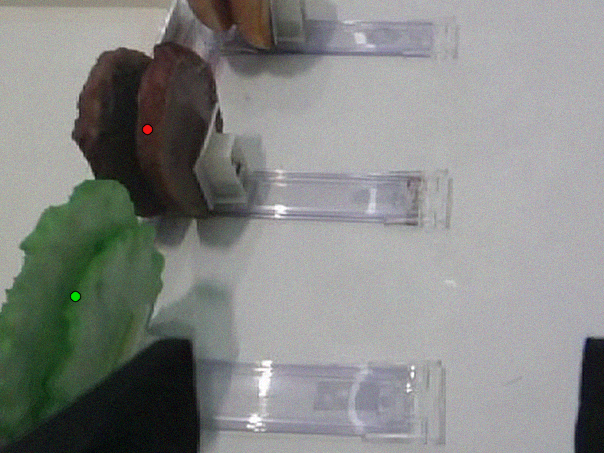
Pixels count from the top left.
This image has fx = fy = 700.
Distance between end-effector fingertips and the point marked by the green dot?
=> Around 11.4 centimetres, I'd say.
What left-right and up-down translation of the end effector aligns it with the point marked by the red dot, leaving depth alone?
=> It needs 8.5 centimetres to the left and 1.2 centimetres up.
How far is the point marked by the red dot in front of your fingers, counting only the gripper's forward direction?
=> 14.6 centimetres along the approach axis.
